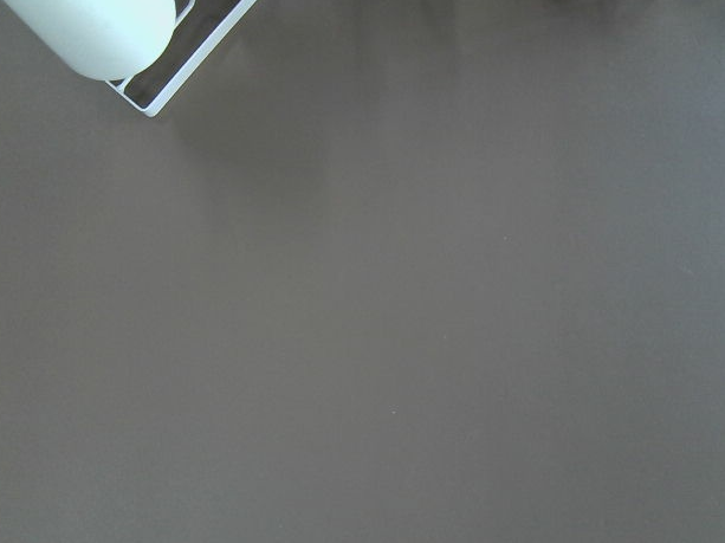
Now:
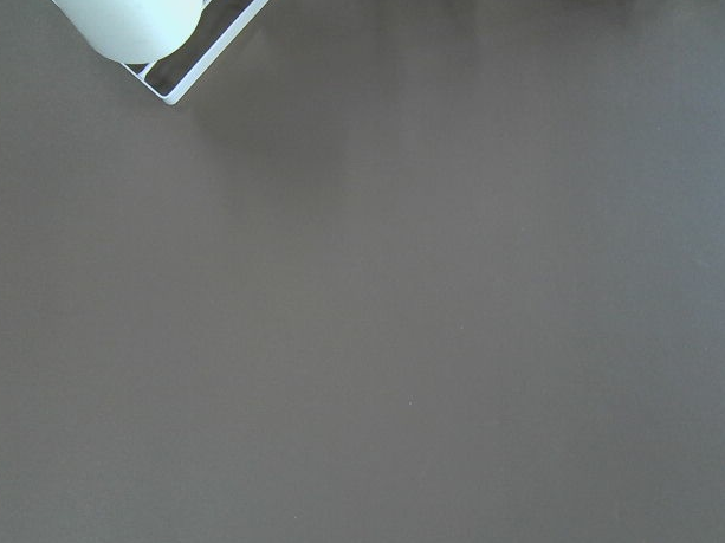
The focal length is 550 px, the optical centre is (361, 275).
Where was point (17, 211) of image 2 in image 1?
[0, 224]
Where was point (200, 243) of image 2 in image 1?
[182, 255]
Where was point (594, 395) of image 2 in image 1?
[577, 404]
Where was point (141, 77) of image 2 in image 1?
[120, 90]
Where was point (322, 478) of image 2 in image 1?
[306, 488]
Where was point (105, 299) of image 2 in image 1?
[89, 312]
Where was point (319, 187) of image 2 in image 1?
[301, 198]
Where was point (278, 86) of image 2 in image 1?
[258, 97]
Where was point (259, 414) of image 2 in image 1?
[243, 425]
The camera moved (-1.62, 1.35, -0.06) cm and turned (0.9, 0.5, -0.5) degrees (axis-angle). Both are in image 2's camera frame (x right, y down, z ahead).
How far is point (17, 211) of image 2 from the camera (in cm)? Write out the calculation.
Match in image 1: (0, 224)
Lens distortion: small
With the camera's turn undone = (0, 224) rotated by (-0.9, -0.5, 0.5) degrees = (-6, 229)
Parallax in x = -6 - 17 = -23 px
Pixels from centre = -6 - 361 = -367 px
Depth = (focal length * move right - pixels from centre * move ahead) / parallax = (550 * (-1.62) - (-367) * (-0.06)) / (-23) = (-891 - 22.02) / (-23) = -913.02 / (-23) = 39.7 cm
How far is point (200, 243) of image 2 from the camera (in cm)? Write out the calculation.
Match in image 1: (182, 255)
Lens distortion: small
With the camera's turn undone = (182, 255) rotated by (-0.9, -0.5, 0.5) degrees = (177, 262)
Parallax in x = 177 - 200 = -23 px
Pixels from centre = 177 - 361 = -184 px
Depth = (focal length * move right - pixels from centre * move ahead) / parallax = (550 * (-1.62) - (-184) * (-0.06)) / (-23) = (-891 - 11.04) / (-23) = -902.04 / (-23) = 39.2 cm
